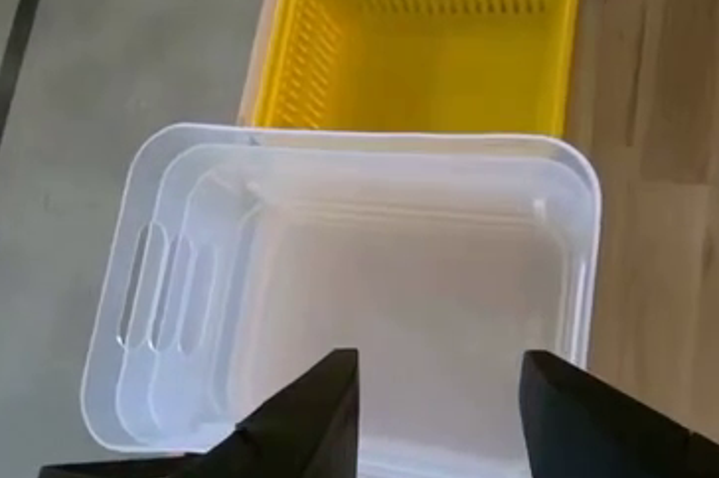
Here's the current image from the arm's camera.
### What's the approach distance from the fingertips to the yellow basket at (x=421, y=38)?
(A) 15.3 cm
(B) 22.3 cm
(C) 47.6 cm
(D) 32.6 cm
(D)

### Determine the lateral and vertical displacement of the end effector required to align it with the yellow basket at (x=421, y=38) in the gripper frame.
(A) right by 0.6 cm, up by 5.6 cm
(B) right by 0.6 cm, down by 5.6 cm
(A)

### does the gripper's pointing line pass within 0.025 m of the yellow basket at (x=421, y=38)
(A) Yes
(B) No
(B)

